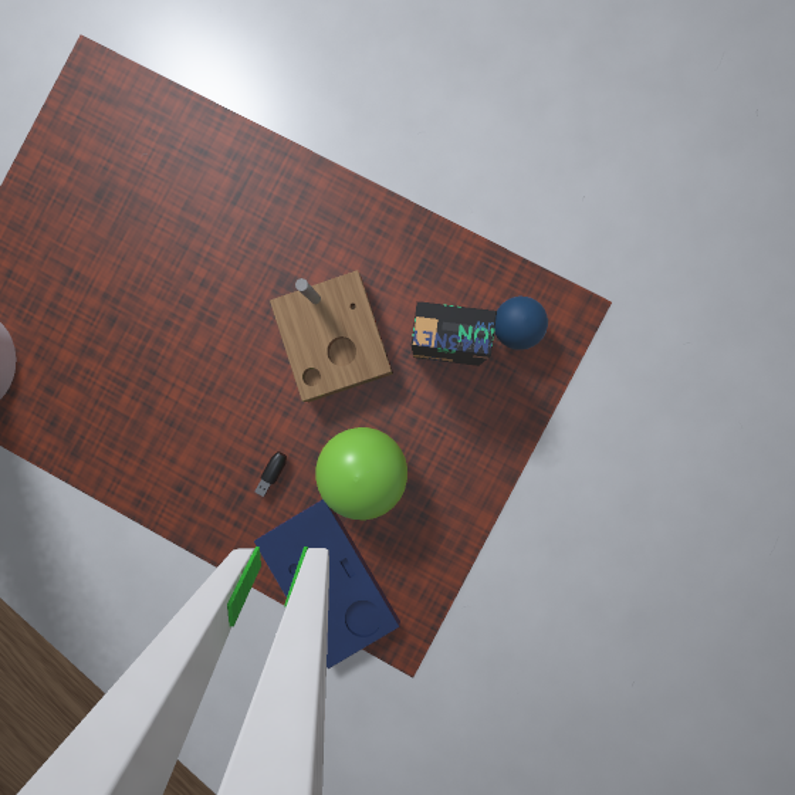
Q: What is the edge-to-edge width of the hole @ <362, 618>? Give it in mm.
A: 28mm
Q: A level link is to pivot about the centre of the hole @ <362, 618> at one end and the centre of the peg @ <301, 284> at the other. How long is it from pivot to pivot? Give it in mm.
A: 246mm
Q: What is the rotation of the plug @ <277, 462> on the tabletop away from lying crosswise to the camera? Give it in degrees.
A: 61 deg
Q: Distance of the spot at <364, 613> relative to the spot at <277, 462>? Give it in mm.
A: 135mm
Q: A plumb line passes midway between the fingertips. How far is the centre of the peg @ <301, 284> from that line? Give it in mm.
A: 130mm
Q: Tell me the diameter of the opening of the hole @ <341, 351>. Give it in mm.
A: 22mm
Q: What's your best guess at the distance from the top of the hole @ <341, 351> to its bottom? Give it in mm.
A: 10mm
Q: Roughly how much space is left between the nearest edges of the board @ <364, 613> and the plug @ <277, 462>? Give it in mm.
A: 26mm
